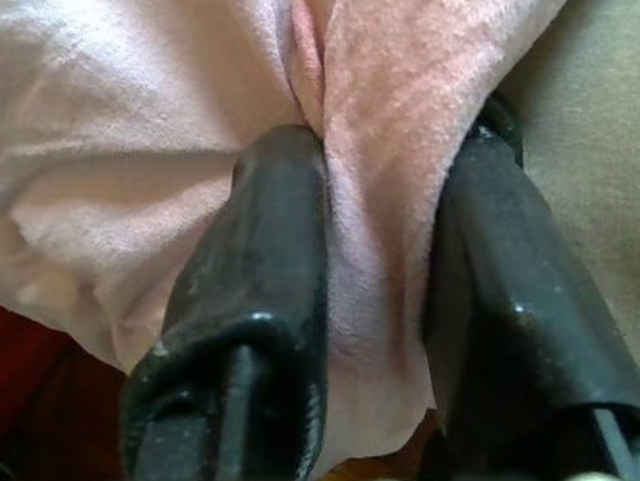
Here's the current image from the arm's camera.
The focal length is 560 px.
Distance between point (x=17, y=148) and point (x=173, y=90) please
Measure in cm. about 4.0 centimeters
Distance between point (x=444, y=238) and point (x=570, y=46) please
Measure in cm. about 4.0 centimeters
Distance between point (x=119, y=293) and point (x=73, y=242) please
Measure in cm. about 1.4 centimeters
From this vantage point, how far off is point (x=351, y=319) in cm? about 7.3 centimeters
I need to know which is nearer the camera, point (x=570, y=46) or point (x=17, y=148). point (x=570, y=46)
Which is at a greater distance from the camera, point (x=73, y=242) or point (x=173, y=90)? point (x=73, y=242)
How far does point (x=444, y=238) lie from the point of view of this shot in cm? about 6.4 centimeters
